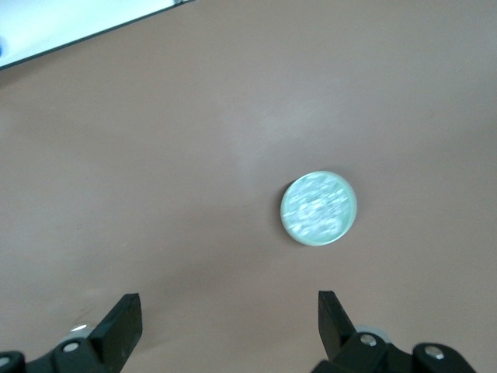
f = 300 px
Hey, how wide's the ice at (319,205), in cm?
Maybe 14.5 cm.
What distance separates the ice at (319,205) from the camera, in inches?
The ice at (319,205) sits about 22.3 in away.
